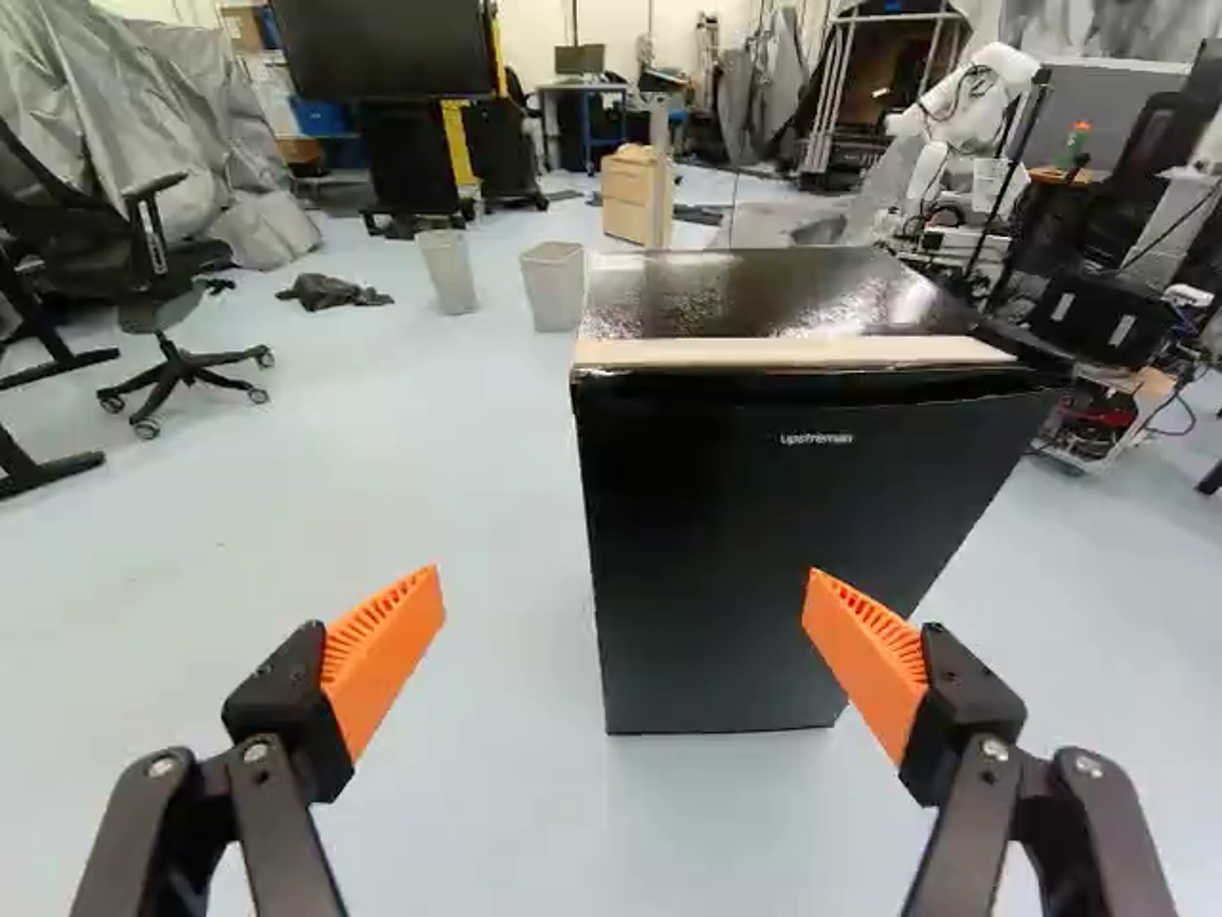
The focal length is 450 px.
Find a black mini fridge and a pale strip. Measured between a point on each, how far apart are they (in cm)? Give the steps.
Black mini fridge: at (762, 505), depth ≈ 49.9 cm
Pale strip: at (795, 352), depth ≈ 44.2 cm
Gap across the image ≈ 15.3 cm
Depth gap = 49.9 − 44.2 = 5.7 cm
Distance = √(gap across the image² + depth gap²) = √(15.3² + 5.7²) = 16.3 cm
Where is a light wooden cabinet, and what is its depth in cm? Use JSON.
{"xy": [636, 199], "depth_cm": 330.2}
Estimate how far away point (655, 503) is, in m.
0.499
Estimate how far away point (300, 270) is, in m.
3.196
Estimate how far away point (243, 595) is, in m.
1.132
